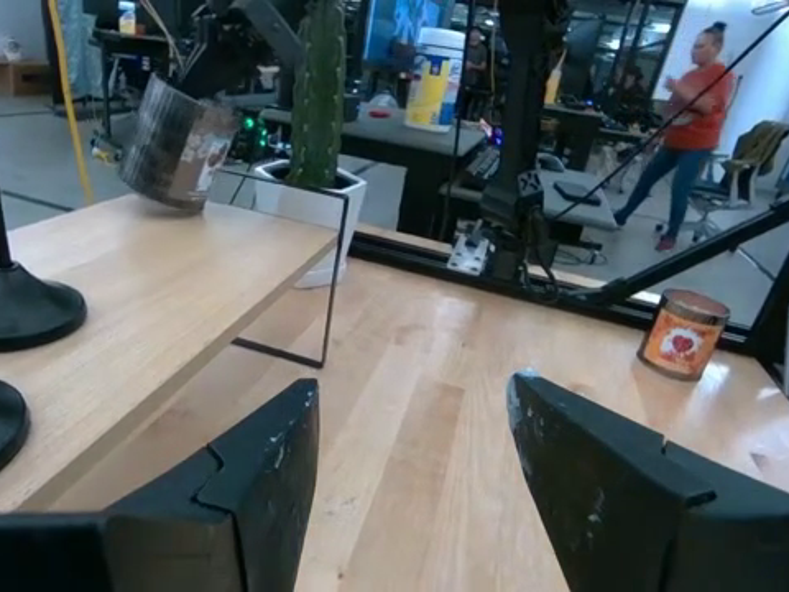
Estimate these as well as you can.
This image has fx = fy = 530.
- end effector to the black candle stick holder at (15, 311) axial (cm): 14
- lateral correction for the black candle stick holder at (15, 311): left
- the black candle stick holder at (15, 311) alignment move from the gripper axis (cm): left 18, then down 4
